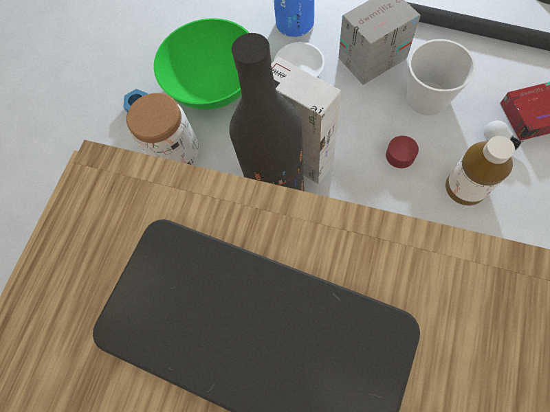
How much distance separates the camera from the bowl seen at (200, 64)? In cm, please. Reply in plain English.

Depth: 69.2 centimeters.

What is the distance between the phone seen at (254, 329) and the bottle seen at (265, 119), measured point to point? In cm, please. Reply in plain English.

It's about 22.2 centimeters.

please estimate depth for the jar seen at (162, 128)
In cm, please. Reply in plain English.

The jar seen at (162, 128) sits about 53.8 centimeters away.

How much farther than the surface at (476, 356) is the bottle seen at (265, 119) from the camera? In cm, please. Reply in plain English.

My estimate is 17.5 centimeters.

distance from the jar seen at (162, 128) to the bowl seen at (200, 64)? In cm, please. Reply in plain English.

Best guess: 20.7 centimeters.

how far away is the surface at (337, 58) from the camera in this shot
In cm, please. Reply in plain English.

I'd say 68.2 centimeters.

